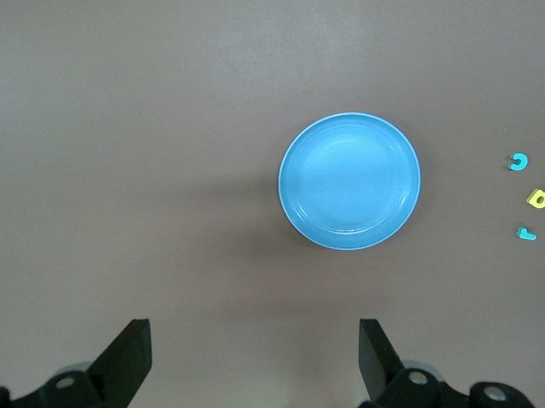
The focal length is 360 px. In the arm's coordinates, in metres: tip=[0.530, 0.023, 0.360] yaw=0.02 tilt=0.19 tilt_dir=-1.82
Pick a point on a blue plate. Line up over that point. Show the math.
Blue plate: pixel (350, 179)
Spot straight below the gripper: (283, 170)
Gap right in the image ≈ 0.095 m
Gap up in the image ≈ -0.018 m
Image right, in the arm's axes = (cos(yaw), sin(yaw)) = (cos(0.02), sin(0.02)) = (1.000, 0.020)
Image up, in the arm's axes = (-sin(yaw), cos(yaw)) = (-0.020, 1.000)
Move = gap right · image right + gap up · image up = 0.095 · (1.000, 0.020) + (-0.018) · (-0.020, 1.000) = (0.095, -0.016) m
Goal = tip + move = (0.530, 0.023) + (0.095, -0.016) = (0.625, 0.007) m
Distance to move = √(0.095² + (-0.016)²) = 0.096 m
Already lined up (within 0.02 m)? 0.096 ≥ 0.02, so no
